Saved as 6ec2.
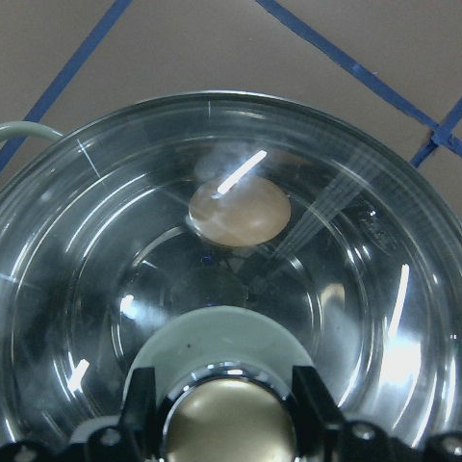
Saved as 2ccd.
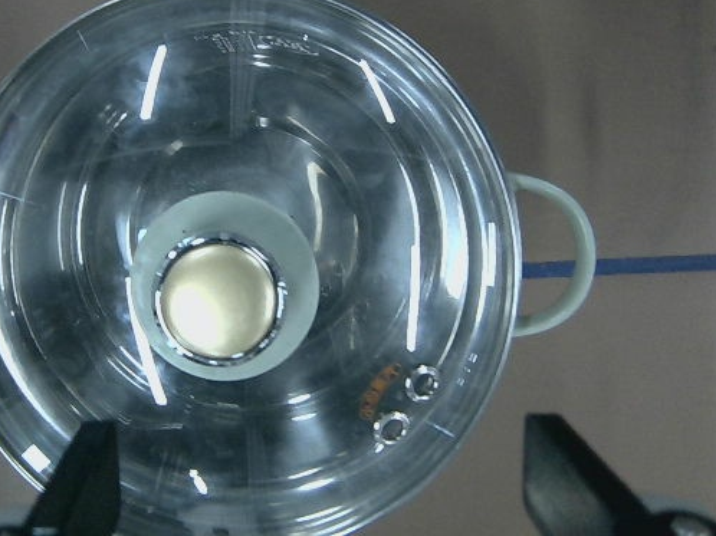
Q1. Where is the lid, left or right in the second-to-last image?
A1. left

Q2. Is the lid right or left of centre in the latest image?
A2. left

